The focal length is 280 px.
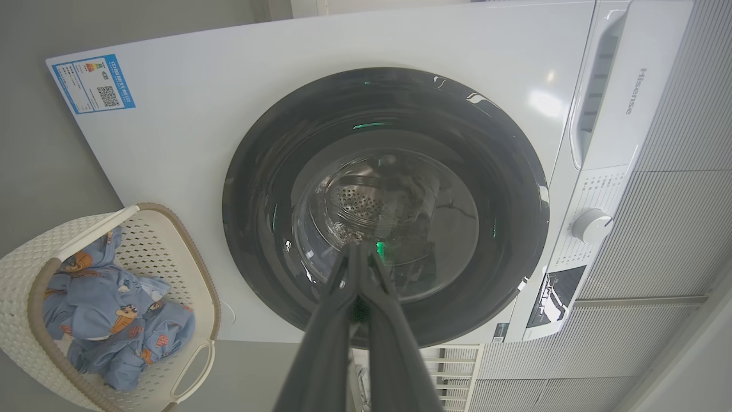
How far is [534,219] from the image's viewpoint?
1.245ft

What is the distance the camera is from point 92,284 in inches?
14.03

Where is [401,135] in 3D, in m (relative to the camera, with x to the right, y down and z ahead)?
(0.045, -0.114, 0.370)

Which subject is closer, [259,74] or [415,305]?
[259,74]

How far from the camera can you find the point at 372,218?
49.4 centimetres

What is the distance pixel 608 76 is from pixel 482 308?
1.205 ft

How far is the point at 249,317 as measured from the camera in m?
0.60

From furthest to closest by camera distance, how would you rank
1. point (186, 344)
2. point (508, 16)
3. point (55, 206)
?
point (186, 344)
point (55, 206)
point (508, 16)

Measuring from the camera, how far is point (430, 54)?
0.32m

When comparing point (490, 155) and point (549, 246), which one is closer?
point (490, 155)

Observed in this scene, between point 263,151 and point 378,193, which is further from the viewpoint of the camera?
point 378,193

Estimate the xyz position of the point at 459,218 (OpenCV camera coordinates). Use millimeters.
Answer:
(147, -4, 446)

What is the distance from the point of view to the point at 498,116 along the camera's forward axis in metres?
0.32

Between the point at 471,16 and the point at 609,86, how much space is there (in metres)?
0.20

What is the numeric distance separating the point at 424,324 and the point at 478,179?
11.15 inches

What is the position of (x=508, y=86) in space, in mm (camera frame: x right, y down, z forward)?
(171, -164, 335)

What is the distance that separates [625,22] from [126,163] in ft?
2.23

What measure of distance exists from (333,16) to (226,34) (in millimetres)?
128

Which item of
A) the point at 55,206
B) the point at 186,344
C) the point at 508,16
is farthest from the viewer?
the point at 186,344

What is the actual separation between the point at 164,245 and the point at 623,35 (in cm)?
69.6

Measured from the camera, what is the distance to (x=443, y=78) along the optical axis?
0.31 metres

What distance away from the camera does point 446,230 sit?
469mm

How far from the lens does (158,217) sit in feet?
1.38
